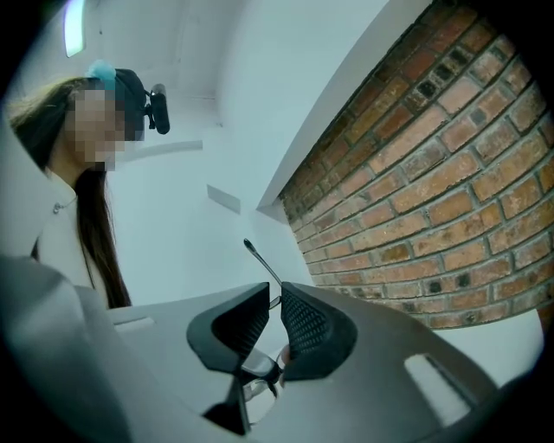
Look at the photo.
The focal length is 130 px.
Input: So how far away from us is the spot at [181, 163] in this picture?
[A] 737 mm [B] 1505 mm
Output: A
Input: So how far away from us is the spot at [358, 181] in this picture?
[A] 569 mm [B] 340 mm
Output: B
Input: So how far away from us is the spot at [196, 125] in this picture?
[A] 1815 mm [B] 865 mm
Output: B
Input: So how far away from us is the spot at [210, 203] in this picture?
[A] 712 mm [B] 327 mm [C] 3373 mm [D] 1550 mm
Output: A
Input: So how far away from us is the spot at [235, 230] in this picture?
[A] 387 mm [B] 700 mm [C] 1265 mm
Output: B
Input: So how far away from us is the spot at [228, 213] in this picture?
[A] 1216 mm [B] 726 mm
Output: B
